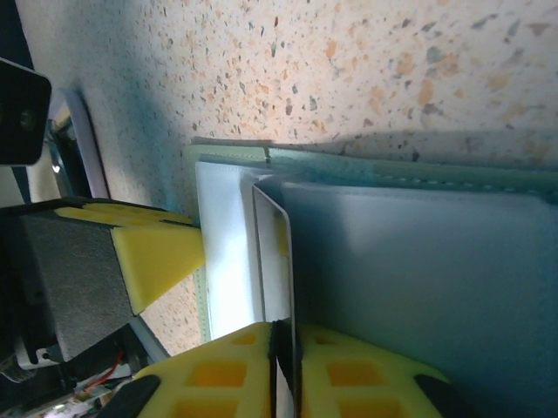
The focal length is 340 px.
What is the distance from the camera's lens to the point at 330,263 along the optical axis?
84 millimetres

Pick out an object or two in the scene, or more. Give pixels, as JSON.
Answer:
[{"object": "thin credit card", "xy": [277, 252]}]

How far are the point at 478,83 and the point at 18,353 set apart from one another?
0.178 metres

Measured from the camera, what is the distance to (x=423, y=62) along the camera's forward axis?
0.063 meters

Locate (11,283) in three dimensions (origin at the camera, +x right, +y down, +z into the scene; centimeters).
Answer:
(-10.7, 2.8, 13.5)

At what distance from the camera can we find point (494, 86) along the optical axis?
0.055m

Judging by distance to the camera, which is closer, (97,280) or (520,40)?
(520,40)

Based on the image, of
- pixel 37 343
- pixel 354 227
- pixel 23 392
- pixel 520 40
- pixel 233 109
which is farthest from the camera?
pixel 23 392

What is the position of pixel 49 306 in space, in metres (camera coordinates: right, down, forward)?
(-0.090, 0.037, 0.132)

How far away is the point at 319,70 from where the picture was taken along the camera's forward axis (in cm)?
8.4

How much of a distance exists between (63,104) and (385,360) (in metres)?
0.385

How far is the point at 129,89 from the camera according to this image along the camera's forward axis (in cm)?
20.0

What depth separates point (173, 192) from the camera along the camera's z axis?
0.605 feet

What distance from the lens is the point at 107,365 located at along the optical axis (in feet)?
1.384

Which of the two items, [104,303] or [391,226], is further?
[104,303]

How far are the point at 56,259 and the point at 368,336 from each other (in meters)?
0.117

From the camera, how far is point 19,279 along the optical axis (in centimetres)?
13.4
